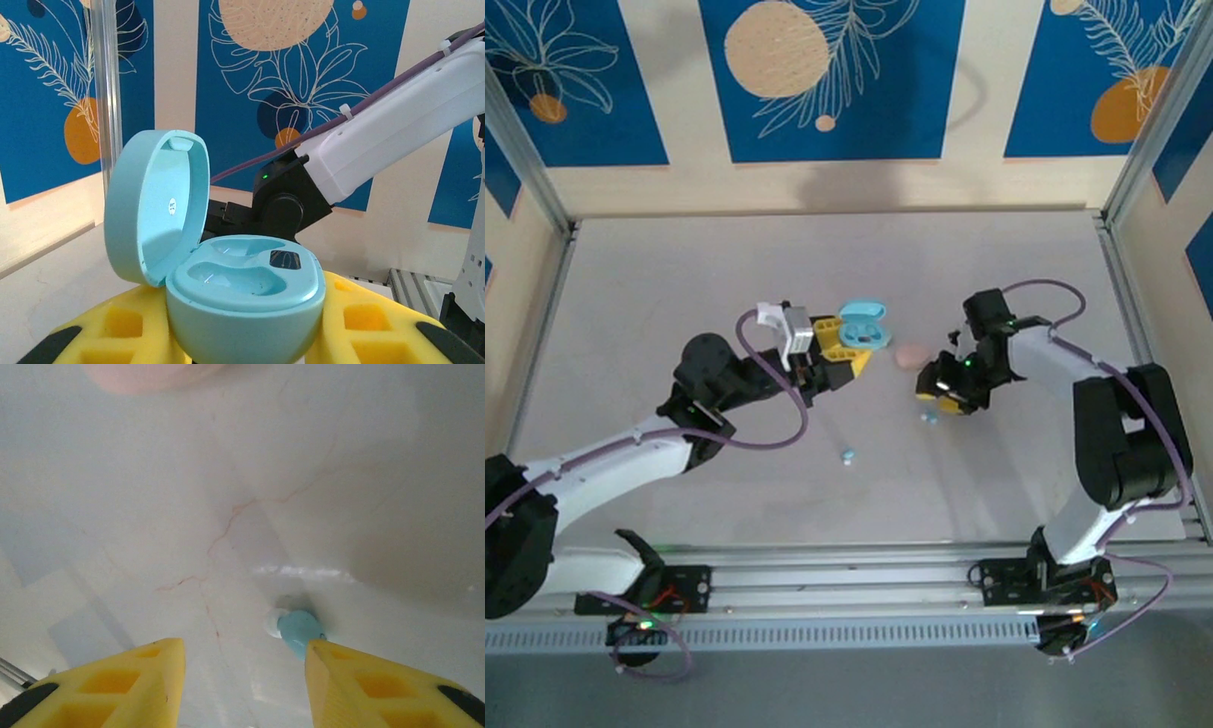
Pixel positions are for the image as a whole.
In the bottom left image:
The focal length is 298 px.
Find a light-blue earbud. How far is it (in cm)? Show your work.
Pixel: (297, 630)
Edge pixels: (284, 641), (308, 611)
Size in pixels = sqrt((308 - 284)**2 + (641 - 611)**2) = 38 px
True size ~ 1.5 cm
Depth = focal length * true size / size in pixels = 298 * 1.5 / 38 = 11.8 cm
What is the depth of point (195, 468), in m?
0.120
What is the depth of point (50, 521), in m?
0.206
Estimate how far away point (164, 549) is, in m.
0.153
